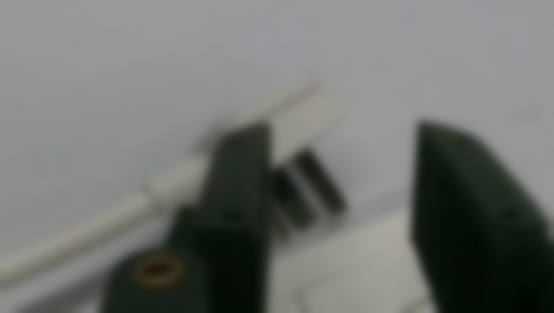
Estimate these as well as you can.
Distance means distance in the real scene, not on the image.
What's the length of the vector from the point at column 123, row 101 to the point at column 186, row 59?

~2.8cm

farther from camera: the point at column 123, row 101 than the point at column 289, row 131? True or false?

True

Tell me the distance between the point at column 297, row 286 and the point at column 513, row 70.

~13.8cm

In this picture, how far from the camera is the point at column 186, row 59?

~20.6cm

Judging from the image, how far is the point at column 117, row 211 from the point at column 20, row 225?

~3.6cm

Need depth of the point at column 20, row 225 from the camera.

~15.9cm

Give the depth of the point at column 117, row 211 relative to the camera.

~14.1cm

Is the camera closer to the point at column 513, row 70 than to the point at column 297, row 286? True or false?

False

